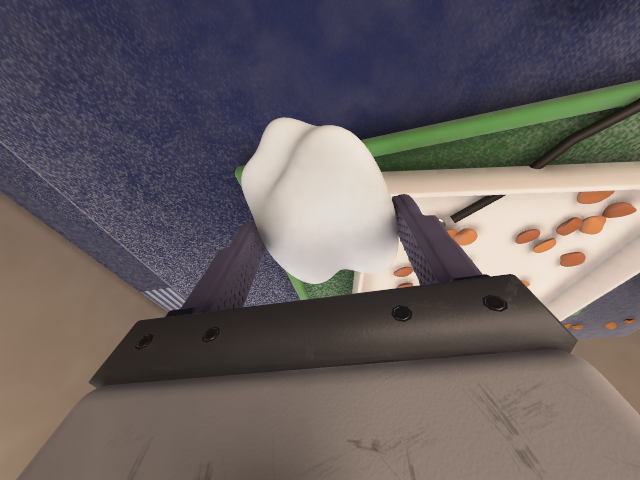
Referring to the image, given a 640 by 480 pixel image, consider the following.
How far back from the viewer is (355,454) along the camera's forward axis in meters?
0.037

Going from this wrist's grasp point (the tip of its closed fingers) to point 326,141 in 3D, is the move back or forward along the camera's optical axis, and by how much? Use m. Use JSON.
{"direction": "back", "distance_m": 0.058}

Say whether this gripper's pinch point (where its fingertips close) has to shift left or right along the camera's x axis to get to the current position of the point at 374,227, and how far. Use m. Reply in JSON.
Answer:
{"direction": "right", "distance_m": 0.027}

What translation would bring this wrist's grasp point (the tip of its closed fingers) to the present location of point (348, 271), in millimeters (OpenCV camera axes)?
(52, 72, 306)

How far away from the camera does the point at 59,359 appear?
4.374 ft

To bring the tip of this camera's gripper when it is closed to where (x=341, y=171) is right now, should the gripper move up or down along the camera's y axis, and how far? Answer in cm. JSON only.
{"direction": "up", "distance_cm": 1.8}

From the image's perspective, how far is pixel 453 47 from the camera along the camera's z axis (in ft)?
0.765

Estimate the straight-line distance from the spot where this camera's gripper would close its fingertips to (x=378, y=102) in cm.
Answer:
19.4

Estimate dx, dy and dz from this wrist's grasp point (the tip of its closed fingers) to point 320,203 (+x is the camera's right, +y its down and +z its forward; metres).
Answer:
(-0.003, -0.007, -0.035)

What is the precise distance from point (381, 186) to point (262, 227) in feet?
0.233

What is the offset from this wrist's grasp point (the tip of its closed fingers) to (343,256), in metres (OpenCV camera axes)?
(0.012, 0.022, 0.001)

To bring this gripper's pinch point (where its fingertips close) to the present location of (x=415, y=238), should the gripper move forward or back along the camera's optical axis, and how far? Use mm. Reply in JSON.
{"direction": "back", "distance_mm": 50}

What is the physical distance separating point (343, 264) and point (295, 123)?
0.094 metres

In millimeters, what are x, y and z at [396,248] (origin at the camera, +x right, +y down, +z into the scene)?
(48, 5, 150)

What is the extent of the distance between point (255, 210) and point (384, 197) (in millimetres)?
71

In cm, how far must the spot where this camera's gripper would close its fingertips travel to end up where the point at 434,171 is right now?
20.2

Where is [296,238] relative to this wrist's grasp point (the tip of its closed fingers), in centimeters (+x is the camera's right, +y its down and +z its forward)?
(-1.7, 1.0, -1.6)

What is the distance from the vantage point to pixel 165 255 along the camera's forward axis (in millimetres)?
449

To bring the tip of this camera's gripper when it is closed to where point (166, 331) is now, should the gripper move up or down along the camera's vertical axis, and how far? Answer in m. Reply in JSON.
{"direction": "down", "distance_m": 0.038}

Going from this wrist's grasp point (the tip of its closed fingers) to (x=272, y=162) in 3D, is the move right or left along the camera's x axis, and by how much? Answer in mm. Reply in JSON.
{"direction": "left", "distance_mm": 26}
